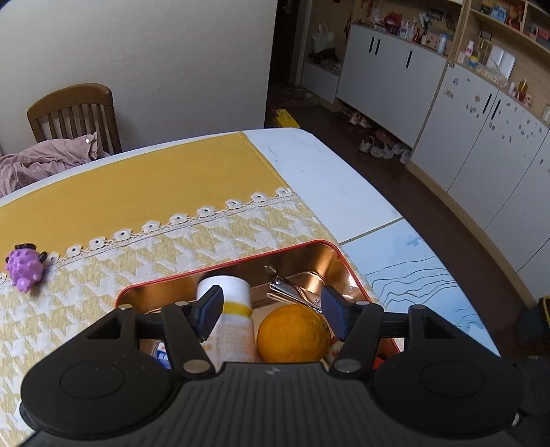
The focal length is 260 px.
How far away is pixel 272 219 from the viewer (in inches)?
12.14

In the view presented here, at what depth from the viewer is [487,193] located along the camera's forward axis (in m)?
1.252

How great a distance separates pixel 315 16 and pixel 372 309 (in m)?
3.074

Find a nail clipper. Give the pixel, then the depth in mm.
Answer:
(294, 294), 239 mm

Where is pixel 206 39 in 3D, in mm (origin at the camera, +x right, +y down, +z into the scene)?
(-263, -757, 797)

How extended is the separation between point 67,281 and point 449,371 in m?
0.324

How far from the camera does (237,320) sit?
0.567 feet

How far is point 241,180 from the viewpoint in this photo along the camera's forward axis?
0.349 meters

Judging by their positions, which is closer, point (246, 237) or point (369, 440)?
point (369, 440)

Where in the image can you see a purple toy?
[25, 266]

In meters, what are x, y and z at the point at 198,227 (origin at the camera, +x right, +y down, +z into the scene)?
(-0.084, -0.002, 0.287)

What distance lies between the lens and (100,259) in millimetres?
242

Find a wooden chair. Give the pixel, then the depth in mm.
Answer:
(74, 116), 694 mm

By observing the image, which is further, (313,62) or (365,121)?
(313,62)

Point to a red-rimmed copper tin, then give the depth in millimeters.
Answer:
[329,246], 213 millimeters

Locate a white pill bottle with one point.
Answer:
[226, 303]

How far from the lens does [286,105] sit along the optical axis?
231.9cm

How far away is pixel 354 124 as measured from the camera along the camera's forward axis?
2242mm

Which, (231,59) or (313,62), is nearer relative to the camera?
(231,59)

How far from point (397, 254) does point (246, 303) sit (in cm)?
21.1

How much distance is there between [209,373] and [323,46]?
10.132 ft

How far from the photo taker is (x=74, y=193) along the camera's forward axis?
30.0cm
